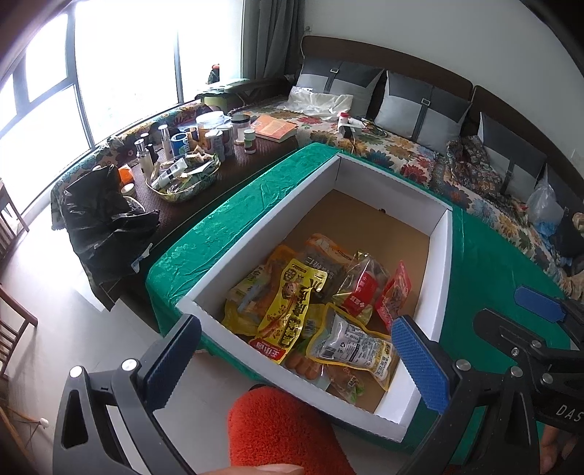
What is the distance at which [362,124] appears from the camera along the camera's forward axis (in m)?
1.109

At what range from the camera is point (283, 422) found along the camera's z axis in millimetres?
222

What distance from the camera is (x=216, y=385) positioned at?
912 millimetres

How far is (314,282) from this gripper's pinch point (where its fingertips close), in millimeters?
227

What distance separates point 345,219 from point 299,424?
1.436ft

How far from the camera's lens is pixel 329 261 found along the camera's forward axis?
430mm

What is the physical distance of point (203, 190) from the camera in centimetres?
66.4

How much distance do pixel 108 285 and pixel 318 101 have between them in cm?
146.9

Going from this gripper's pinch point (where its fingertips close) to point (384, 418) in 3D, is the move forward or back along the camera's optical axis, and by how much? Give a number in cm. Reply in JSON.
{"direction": "forward", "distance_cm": 5.7}

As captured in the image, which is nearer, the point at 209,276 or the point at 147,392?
the point at 147,392

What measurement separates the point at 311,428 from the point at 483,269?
0.563 meters

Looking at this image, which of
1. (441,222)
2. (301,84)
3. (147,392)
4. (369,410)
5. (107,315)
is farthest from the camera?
(301,84)

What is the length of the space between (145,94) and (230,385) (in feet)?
10.489

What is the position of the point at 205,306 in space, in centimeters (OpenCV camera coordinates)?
(-12.8, 7.9, 30.0)

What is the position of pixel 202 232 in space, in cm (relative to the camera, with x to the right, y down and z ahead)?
(-20.5, -4.4, 47.2)

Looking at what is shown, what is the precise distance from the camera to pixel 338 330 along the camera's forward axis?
1.074 feet

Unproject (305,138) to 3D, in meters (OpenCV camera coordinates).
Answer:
(0.058, -0.589, 1.069)

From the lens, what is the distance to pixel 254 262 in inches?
15.33

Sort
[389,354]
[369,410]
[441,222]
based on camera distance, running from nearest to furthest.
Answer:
1. [369,410]
2. [389,354]
3. [441,222]

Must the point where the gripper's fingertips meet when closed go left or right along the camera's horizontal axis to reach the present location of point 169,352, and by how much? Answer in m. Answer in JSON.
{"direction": "left", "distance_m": 0.049}

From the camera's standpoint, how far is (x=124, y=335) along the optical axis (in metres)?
0.989

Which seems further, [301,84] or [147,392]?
[301,84]

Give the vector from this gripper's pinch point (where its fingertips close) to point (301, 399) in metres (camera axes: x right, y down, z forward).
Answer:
(0.008, 0.122, 0.072)

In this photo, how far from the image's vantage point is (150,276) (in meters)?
0.394

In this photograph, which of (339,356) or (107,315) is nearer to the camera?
(339,356)

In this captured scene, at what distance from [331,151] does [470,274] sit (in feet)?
1.990

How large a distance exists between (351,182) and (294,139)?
565 mm
